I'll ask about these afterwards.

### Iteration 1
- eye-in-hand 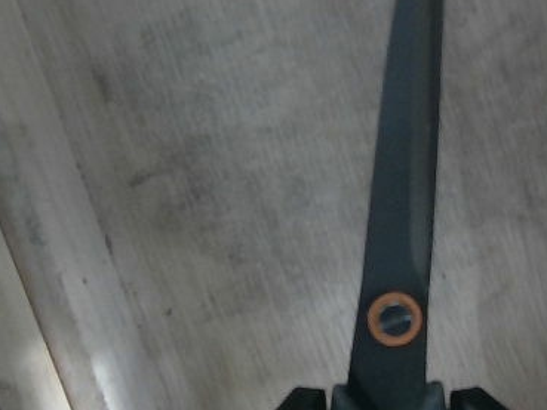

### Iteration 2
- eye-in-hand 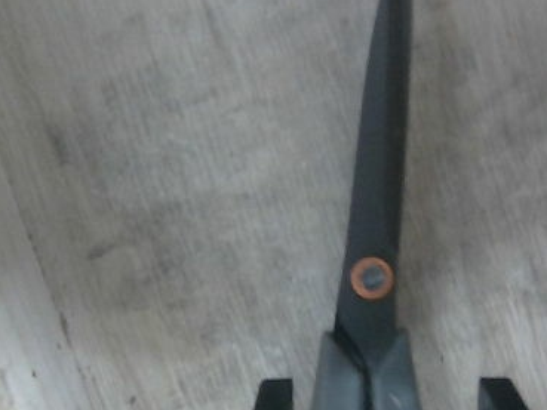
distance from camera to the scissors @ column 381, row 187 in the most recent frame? Roughly 162 mm.
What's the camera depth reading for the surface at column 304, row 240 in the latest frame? Roughly 185 mm.
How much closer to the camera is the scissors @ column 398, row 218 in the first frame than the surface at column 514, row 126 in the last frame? 44 mm.
